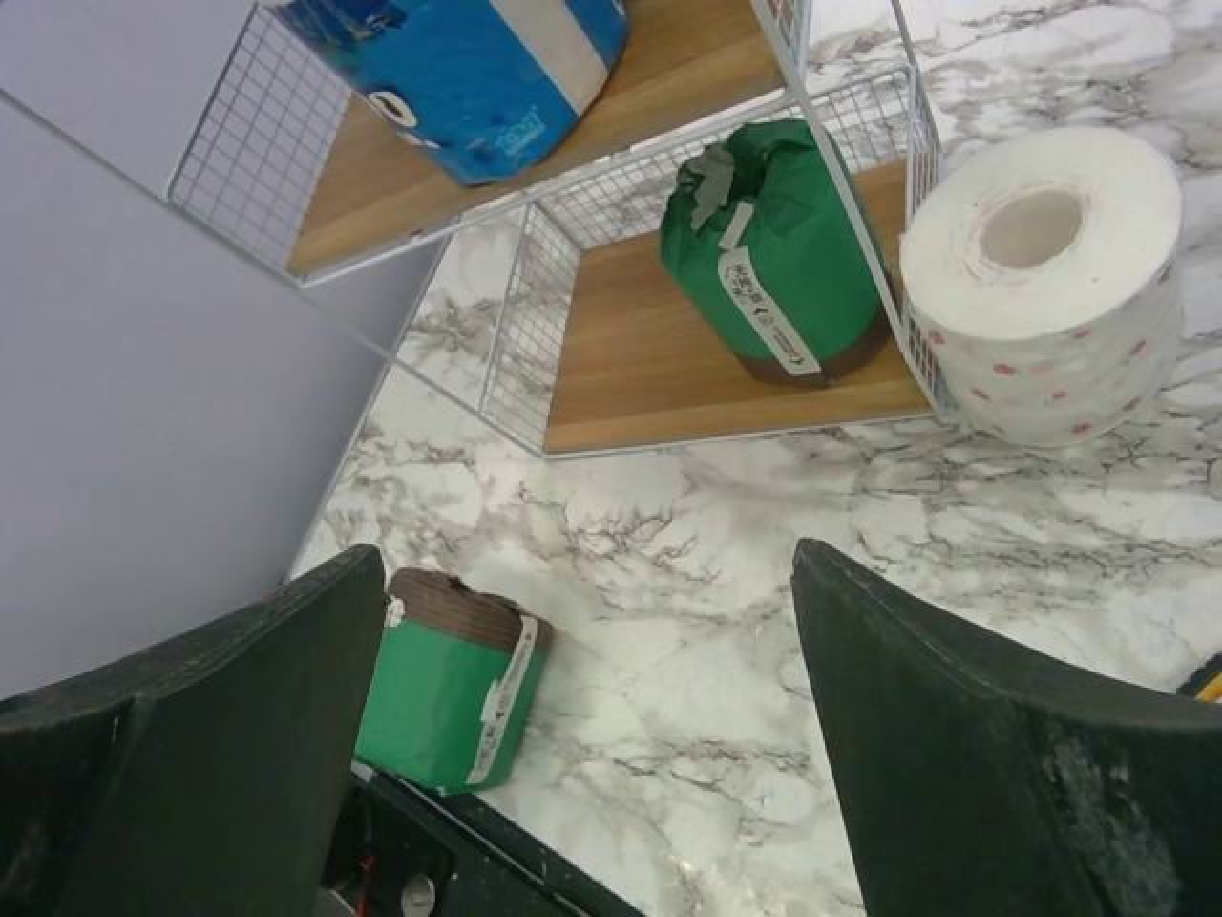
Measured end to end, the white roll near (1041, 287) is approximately 153 millimetres.
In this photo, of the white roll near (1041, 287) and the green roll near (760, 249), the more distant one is the green roll.
